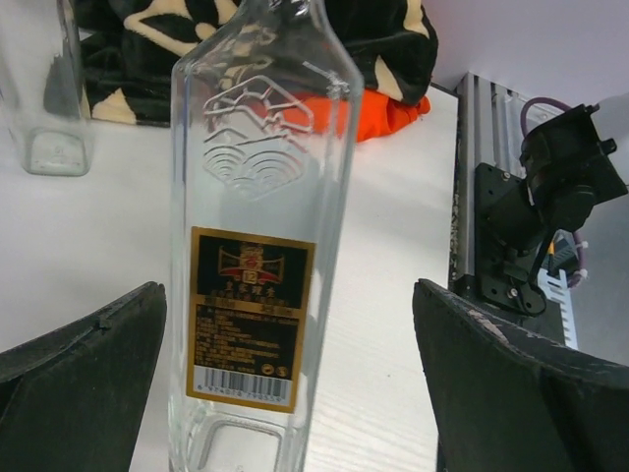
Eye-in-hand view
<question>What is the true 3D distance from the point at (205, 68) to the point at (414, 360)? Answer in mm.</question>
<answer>Measured in 3D, the distance from the point at (205, 68) to the point at (414, 360) is 317 mm.</answer>
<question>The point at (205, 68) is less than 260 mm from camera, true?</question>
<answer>Yes</answer>
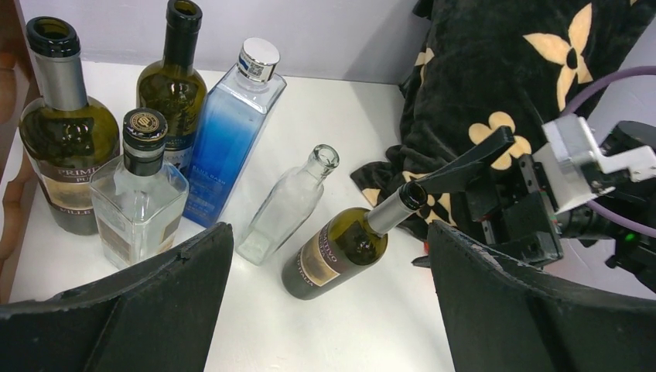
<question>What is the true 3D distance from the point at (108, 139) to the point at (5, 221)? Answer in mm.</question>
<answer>Measured in 3D, the distance from the point at (108, 139) to the point at (5, 221) is 188 mm.</answer>
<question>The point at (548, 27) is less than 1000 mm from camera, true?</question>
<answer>Yes</answer>
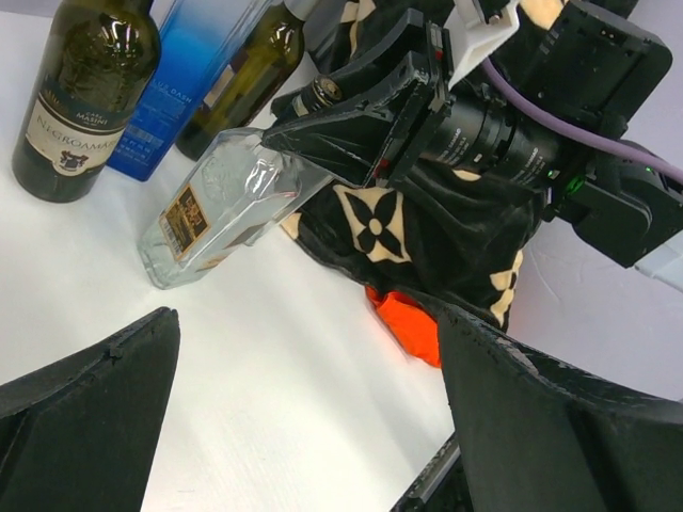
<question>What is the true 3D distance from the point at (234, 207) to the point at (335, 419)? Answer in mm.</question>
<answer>Measured in 3D, the distance from the point at (234, 207) to the point at (335, 419) is 306 mm.</answer>
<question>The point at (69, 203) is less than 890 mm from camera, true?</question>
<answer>Yes</answer>
